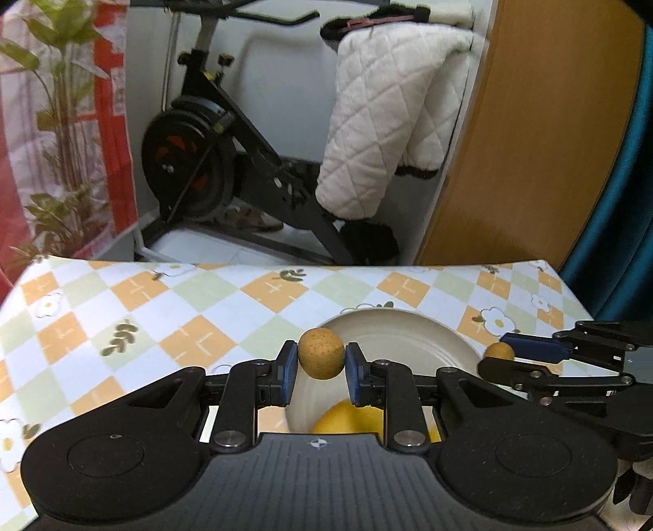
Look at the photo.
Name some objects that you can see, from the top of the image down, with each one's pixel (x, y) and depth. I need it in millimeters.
1. white quilted blanket: [399, 86], 519 mm
2. black exercise bike: [201, 152], 929 mm
3. white plate: [419, 342], 291 mm
4. yellow fruit: [343, 417], 178 mm

